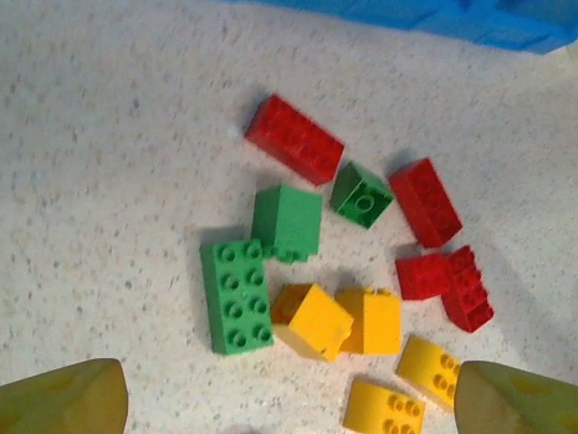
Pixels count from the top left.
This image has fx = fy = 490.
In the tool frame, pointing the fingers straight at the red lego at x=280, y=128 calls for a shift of 7 millimeters left and 24 millimeters down.
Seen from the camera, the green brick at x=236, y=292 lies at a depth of 279 millimeters.
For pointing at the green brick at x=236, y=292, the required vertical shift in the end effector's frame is down.
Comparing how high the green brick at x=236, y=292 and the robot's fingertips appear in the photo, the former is higher.
